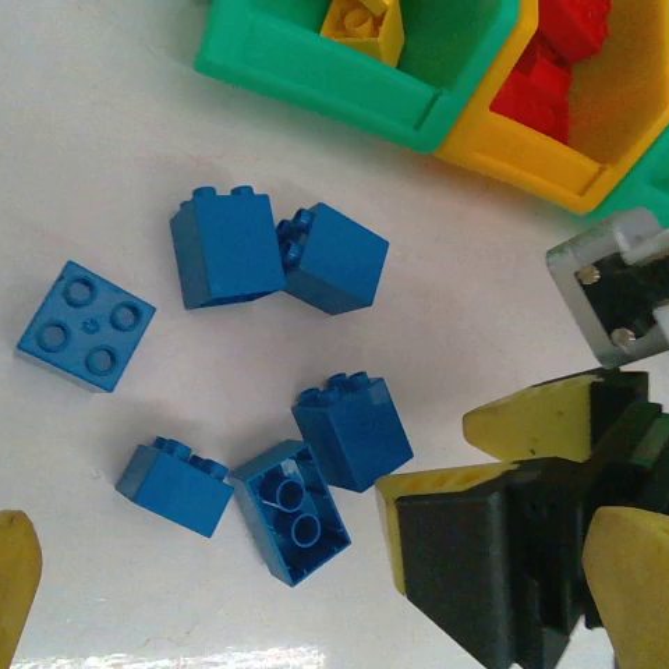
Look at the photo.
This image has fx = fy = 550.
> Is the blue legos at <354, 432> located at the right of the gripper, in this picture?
Yes.
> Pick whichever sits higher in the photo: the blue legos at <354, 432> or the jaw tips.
The blue legos at <354, 432>.
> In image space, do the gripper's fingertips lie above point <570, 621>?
Yes.
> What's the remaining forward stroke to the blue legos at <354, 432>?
About 115 millimeters.
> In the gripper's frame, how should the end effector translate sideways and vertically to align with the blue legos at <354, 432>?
Right 19 millimeters, then down 61 millimeters.
